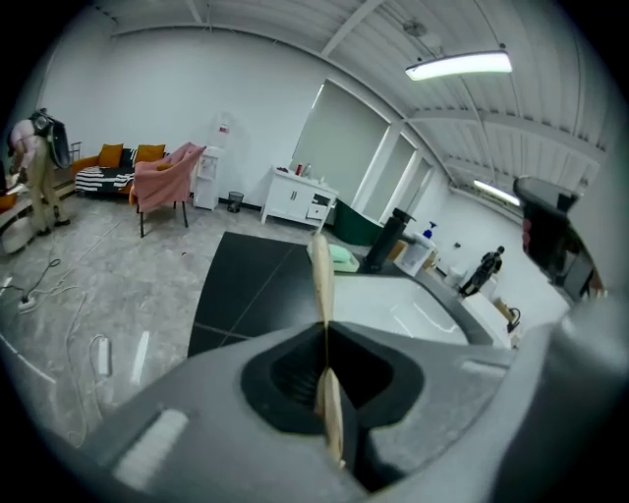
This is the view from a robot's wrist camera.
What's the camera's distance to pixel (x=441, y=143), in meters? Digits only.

2.26

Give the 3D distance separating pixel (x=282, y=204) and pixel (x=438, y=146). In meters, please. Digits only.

3.62

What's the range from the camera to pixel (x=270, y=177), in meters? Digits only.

2.09

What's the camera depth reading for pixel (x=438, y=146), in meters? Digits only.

2.39

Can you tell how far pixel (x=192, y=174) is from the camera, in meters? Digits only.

1.49

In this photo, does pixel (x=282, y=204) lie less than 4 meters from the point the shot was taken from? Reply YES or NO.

YES

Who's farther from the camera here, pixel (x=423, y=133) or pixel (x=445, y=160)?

pixel (x=445, y=160)

